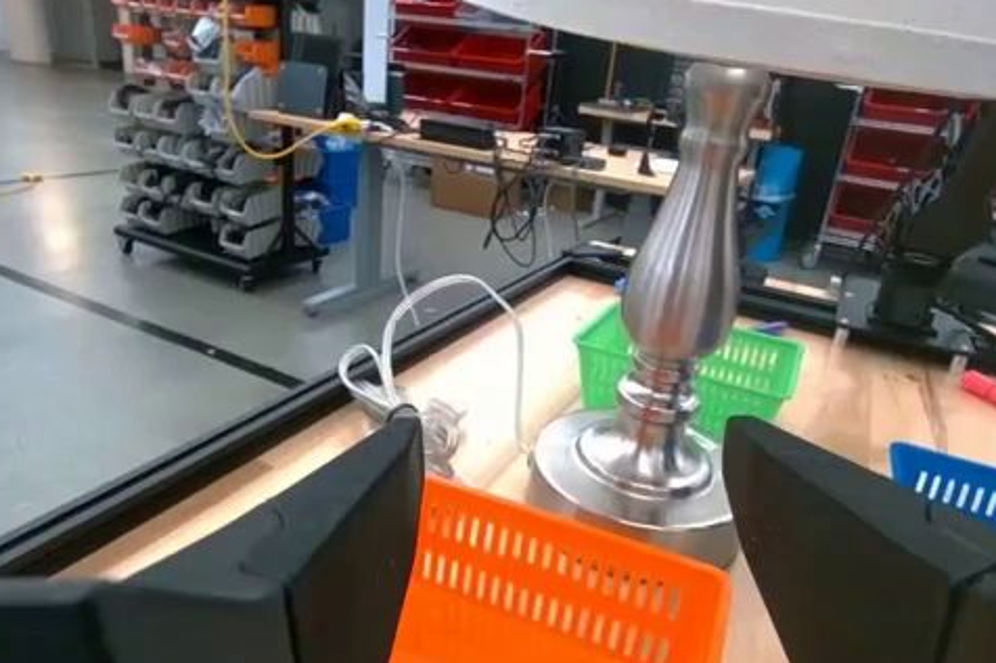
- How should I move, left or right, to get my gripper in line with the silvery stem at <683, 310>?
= right
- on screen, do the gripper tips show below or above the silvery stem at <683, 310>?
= below
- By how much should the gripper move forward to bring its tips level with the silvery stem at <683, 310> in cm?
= 21.9
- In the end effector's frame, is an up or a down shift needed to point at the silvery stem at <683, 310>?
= down
